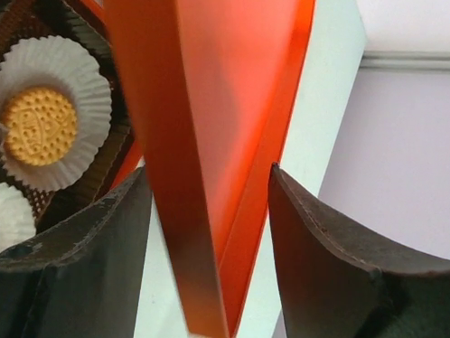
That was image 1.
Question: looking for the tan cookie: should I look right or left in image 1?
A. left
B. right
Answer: A

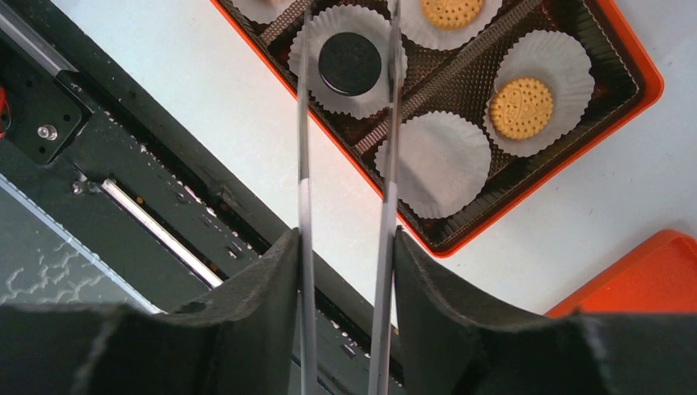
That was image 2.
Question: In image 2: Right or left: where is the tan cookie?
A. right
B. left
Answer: A

